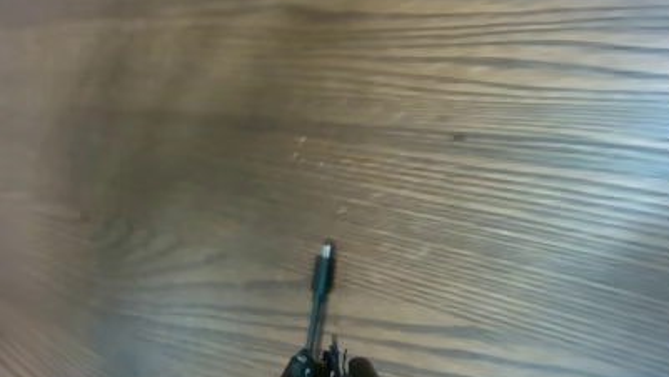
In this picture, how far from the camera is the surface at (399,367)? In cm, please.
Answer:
Approximately 28.1 cm
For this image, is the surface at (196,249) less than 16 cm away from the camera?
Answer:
No
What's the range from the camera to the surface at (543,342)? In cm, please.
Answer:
Approximately 23.5 cm
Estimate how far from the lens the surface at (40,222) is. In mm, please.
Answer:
Approximately 520 mm
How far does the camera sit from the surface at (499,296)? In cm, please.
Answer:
Approximately 24.7 cm
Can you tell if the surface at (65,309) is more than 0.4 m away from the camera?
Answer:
Yes
